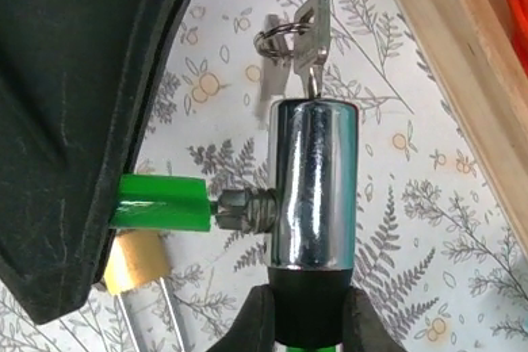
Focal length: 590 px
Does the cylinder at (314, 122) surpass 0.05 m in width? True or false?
false
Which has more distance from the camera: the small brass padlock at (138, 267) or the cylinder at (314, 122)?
small brass padlock
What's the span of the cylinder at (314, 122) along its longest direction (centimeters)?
3.9
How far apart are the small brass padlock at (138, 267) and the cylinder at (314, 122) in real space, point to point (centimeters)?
16.6
